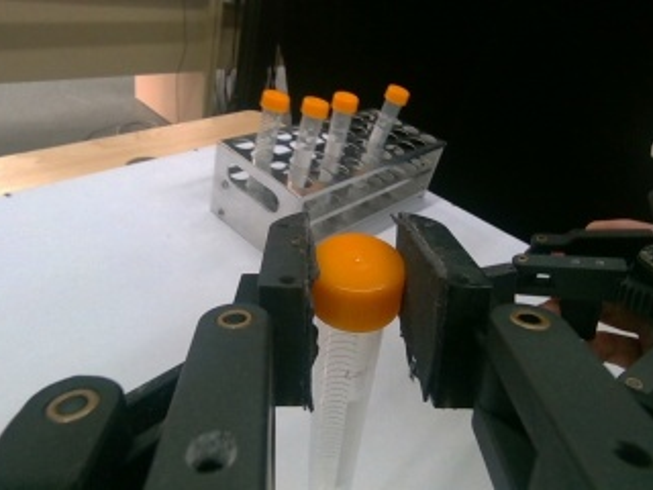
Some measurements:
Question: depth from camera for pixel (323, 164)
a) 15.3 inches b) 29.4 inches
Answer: a

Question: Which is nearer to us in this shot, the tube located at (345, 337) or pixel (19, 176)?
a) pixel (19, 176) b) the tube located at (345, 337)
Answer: b

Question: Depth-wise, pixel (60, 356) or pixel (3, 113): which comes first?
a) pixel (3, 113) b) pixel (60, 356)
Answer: b

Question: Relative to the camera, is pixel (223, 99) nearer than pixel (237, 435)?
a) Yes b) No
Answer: b

